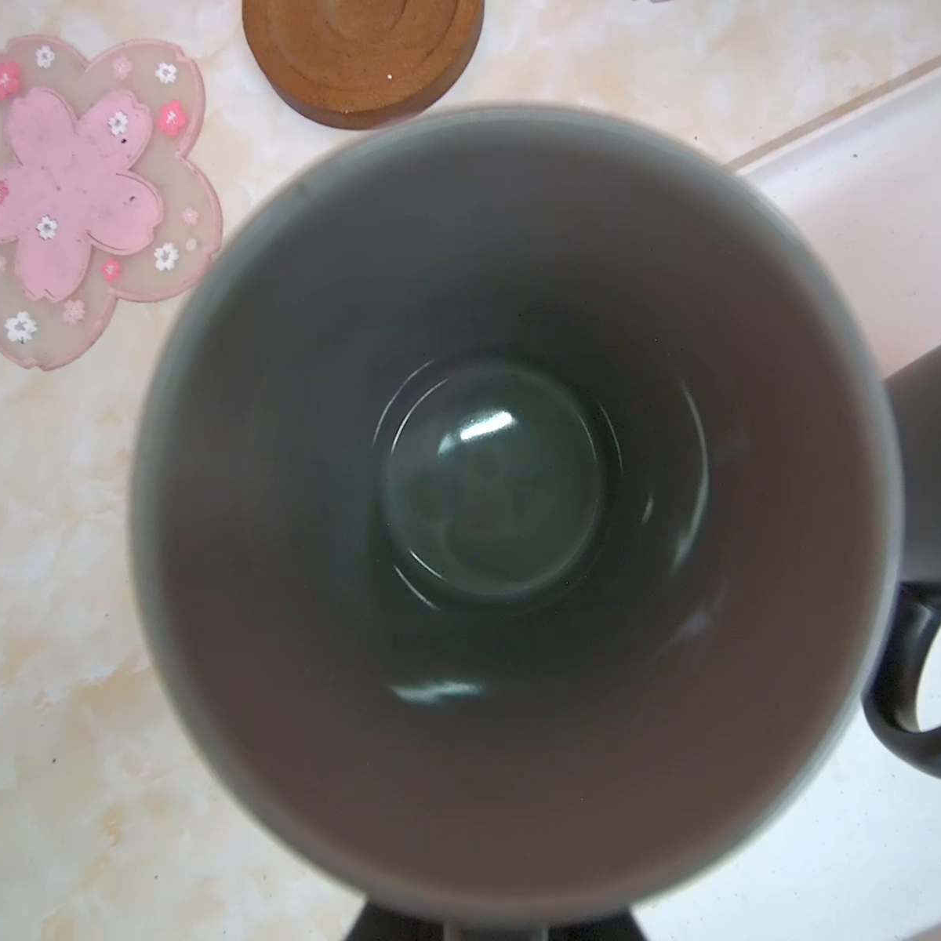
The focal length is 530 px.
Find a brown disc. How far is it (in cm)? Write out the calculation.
Position in the image: (356, 60)
Opposite edges: (259, 64), (466, 64)
Size in the image = 466 - 259 = 207 px
Actual size ≈ 9.3 cm
Depth = focal length · actual size / size in the image = 530 · 9.3 / 207 = 23.8 cm
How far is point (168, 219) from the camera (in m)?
0.240
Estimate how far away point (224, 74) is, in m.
0.246
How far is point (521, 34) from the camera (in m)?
0.235
